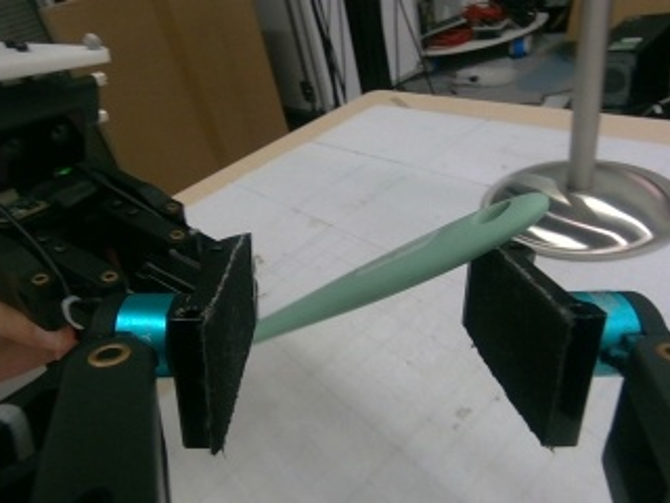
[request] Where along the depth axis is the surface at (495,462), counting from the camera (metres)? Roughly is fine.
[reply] I'd say 0.23 metres.
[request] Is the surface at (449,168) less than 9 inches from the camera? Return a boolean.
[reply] false
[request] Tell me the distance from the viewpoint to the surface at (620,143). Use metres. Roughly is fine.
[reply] Maybe 0.45 metres.
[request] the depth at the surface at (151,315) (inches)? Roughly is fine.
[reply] Roughly 3 inches.
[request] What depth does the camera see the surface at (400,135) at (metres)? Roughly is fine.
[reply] Around 0.58 metres.
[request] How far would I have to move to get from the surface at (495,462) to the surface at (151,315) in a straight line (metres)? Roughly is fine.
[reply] The distance is about 0.21 metres.
